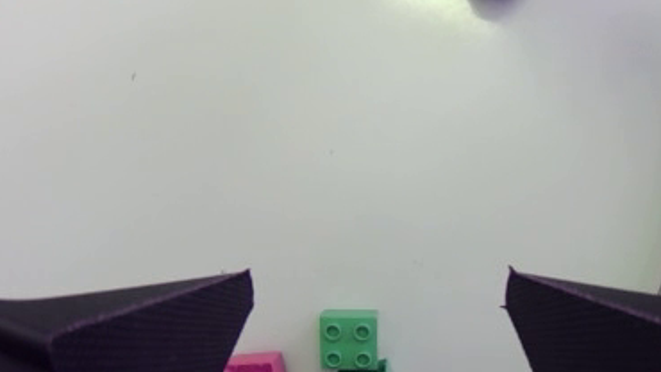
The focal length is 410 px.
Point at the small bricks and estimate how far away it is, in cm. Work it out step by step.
Position in the image: (347, 338)
Opposite edges: (318, 339), (376, 339)
Size in pixels = 376 - 318 = 58 px
Actual size ≈ 3.1 cm
Distance = focal length × actual size / size in pixels = 410 × 3.1 / 58 = 21.9 cm
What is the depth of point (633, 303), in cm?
6.1
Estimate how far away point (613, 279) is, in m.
0.223
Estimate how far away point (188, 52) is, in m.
0.251
